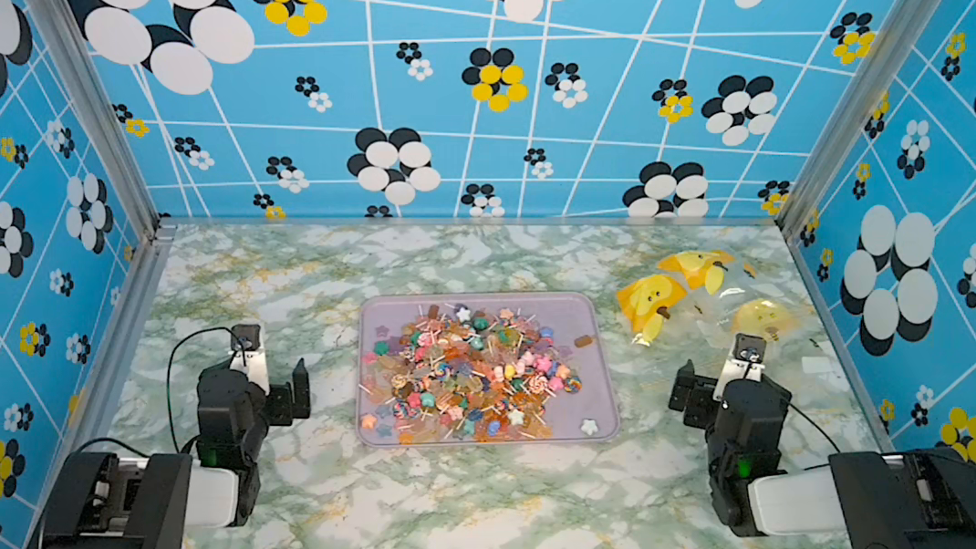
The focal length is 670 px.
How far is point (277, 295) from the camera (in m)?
1.13
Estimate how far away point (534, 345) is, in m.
1.03
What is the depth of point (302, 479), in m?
0.93
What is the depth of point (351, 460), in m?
0.94
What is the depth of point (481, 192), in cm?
123.4
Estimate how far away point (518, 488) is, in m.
0.92
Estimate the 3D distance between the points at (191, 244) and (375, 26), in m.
0.51
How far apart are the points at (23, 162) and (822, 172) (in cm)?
123.8
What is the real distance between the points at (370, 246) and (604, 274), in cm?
41.1
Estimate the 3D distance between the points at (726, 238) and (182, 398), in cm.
95.8
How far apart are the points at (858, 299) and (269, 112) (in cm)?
99.8
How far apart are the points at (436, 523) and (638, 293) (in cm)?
46.9
